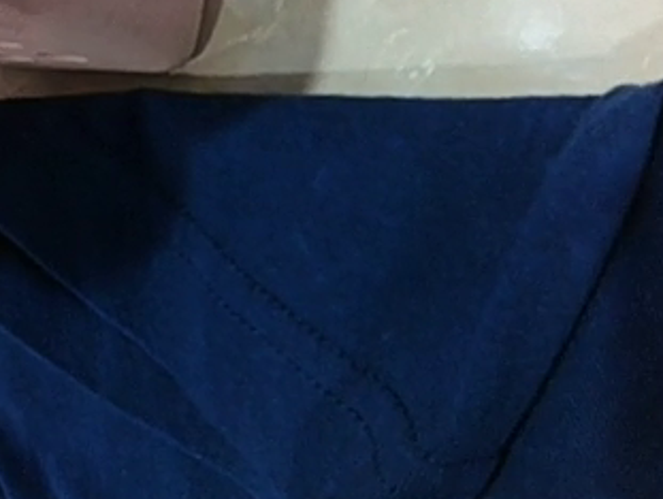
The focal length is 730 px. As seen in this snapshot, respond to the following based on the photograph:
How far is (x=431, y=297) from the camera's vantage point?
0.344 feet

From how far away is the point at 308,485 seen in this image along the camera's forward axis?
0.111 metres

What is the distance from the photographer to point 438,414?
0.103 meters

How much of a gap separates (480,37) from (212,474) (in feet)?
0.290

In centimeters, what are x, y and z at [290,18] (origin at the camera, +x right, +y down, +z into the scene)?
(-0.7, -4.1, 12.4)

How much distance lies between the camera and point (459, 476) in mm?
104

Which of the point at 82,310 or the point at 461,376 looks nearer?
the point at 461,376

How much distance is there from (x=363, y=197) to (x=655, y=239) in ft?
0.142

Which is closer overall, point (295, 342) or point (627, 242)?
point (627, 242)

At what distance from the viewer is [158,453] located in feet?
0.432

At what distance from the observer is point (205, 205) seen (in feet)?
0.401

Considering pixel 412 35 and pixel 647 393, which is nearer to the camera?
pixel 647 393

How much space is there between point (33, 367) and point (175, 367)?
42 millimetres

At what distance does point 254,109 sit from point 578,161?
0.180 feet

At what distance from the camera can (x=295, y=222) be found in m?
0.114

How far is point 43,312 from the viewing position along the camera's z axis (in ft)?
0.424

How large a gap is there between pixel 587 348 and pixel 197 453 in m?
0.069

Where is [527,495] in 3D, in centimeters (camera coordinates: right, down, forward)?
(2.9, 3.7, 10.3)

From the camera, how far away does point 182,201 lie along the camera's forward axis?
124 millimetres

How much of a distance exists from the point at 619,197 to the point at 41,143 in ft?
0.326

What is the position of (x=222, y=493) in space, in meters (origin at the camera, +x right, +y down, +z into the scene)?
(-0.019, 0.044, 0.126)
